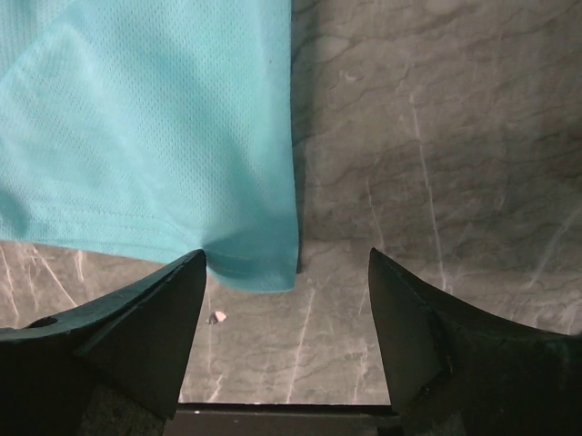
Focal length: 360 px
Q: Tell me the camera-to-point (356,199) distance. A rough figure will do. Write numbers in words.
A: Fifteen centimetres
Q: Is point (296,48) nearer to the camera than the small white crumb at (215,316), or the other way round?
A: Point (296,48)
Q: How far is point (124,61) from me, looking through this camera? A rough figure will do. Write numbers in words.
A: Fourteen centimetres
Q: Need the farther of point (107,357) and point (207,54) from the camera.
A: Point (207,54)
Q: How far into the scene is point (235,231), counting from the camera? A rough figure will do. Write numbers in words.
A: Sixteen centimetres
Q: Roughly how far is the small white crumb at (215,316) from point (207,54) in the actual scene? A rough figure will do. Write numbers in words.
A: Thirteen centimetres
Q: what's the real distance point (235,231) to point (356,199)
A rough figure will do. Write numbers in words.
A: Six centimetres
